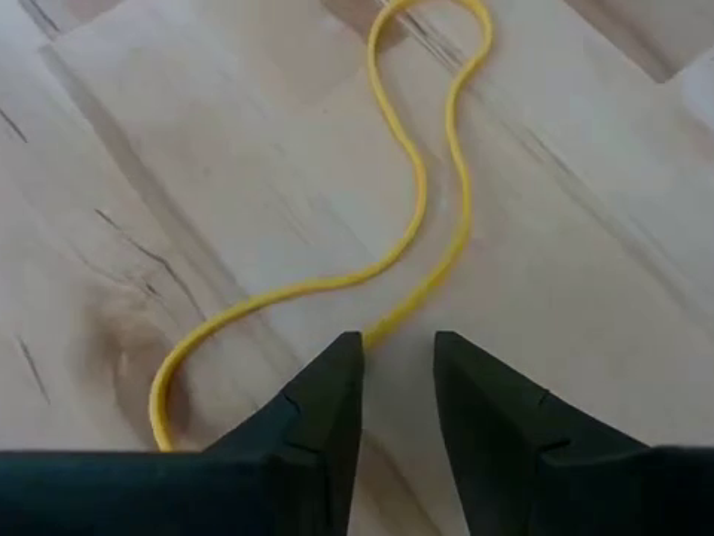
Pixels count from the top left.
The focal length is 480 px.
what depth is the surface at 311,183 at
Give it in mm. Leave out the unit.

121

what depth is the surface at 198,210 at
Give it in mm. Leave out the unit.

119

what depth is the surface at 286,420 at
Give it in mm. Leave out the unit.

66

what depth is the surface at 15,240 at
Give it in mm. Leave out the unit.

116

